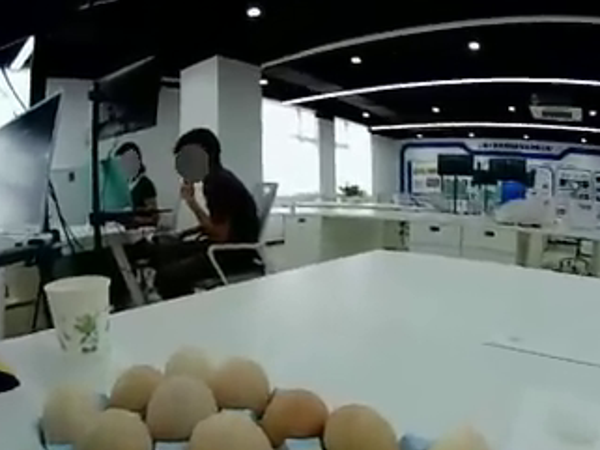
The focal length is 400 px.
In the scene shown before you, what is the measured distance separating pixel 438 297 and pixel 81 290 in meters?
0.51

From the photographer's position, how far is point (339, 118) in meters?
5.99

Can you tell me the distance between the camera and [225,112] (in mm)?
4291

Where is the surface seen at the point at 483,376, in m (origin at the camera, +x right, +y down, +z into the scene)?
(0.175, 0.134, 0.321)

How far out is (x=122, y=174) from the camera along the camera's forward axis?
158.8cm

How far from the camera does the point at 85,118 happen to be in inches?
163.62

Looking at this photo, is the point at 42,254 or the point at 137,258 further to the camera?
the point at 137,258

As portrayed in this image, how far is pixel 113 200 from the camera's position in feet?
5.16

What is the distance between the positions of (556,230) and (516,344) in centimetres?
248.5

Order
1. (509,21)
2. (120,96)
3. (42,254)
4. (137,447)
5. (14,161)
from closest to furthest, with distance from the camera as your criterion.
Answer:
(137,447), (42,254), (14,161), (120,96), (509,21)

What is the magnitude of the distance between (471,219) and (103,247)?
89.27 inches

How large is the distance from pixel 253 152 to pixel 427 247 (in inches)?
106.45

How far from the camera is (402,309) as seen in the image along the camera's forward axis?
0.55 meters

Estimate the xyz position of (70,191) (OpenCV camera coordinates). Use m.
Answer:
(-2.447, -0.439, 3.739)

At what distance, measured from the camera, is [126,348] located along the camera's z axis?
385mm

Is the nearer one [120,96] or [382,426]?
[382,426]

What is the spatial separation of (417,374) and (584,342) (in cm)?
25.1

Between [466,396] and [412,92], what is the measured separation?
6051mm

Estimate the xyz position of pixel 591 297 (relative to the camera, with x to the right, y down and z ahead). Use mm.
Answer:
(547, 108, 578)

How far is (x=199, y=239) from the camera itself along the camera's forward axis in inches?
81.60

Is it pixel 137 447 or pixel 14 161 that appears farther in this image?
pixel 14 161

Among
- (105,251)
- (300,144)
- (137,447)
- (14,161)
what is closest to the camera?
(137,447)

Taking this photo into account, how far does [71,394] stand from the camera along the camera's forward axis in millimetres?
183
